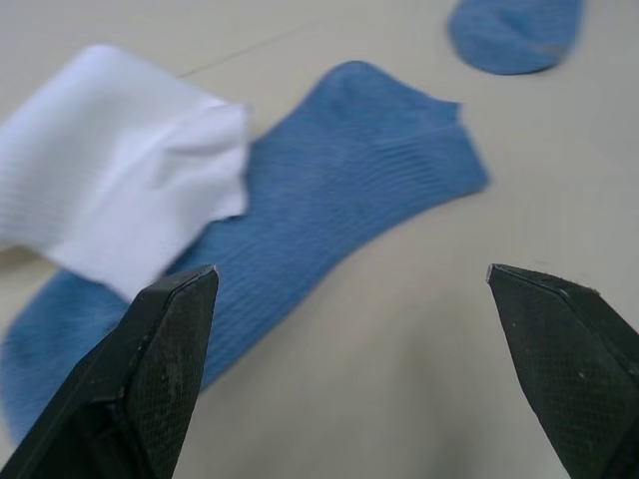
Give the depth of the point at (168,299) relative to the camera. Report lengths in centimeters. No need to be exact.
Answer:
The point at (168,299) sits about 7 cm away.
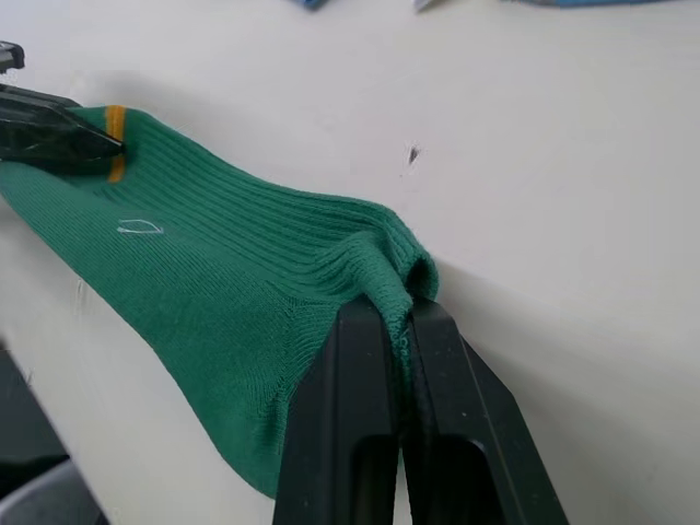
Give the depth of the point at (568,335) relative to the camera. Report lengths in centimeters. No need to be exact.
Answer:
The point at (568,335) sits about 12 cm away.
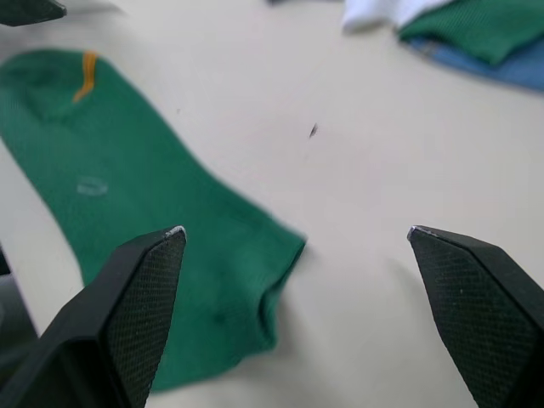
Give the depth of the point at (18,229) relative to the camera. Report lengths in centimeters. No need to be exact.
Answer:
The point at (18,229) sits about 17 cm away.
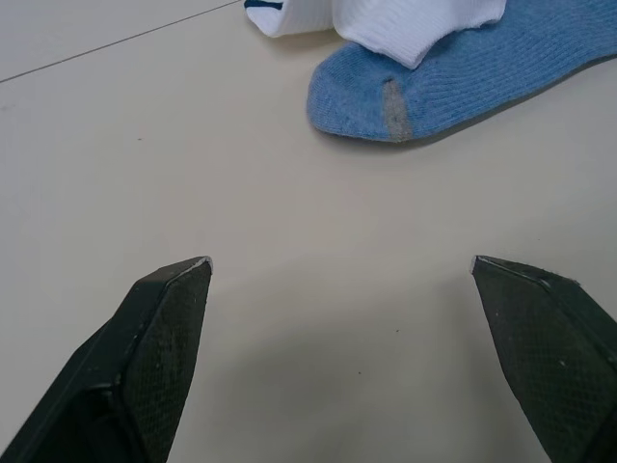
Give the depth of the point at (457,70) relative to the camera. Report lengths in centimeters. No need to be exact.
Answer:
The point at (457,70) sits about 16 cm away.
